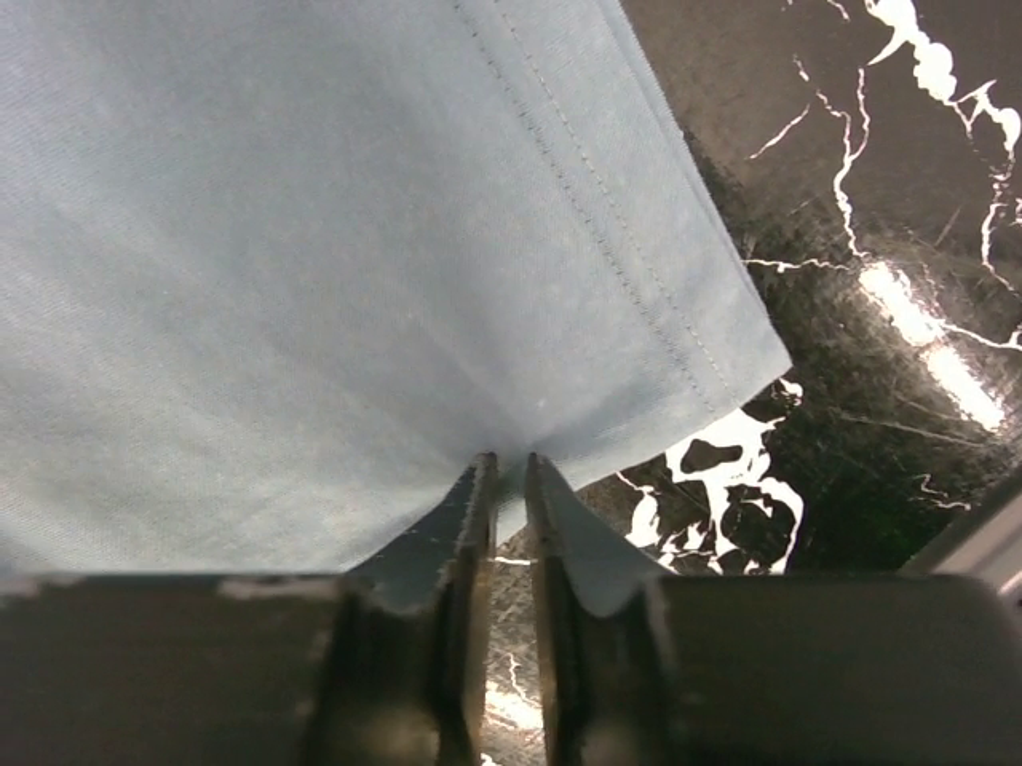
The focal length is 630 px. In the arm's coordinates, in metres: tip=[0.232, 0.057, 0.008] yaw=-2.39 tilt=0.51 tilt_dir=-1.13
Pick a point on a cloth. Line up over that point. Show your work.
Cloth: pixel (336, 251)
Spot straight below the gripper: (507, 462)
Error right in the picture ≈ -0.034 m
Error up in the picture ≈ 0.053 m
Picture right, in the arm's axes = (cos(yaw), sin(yaw)) = (cos(-2.39), sin(-2.39)) = (-0.731, -0.683)
Picture up, in the arm's axes = (-sin(yaw), cos(yaw)) = (0.683, -0.731)
Move = error right · picture right + error up · picture up = -0.034 · (-0.731, -0.683) + 0.053 · (0.683, -0.731) = (0.061, -0.016) m
Goal = tip + move = (0.232, 0.057) + (0.061, -0.016) = (0.293, 0.041) m
Length of the move = √(0.061² + (-0.016)²) = 0.063 m
Already lined up (within 0.02 m)? 0.063 ≥ 0.02, so no
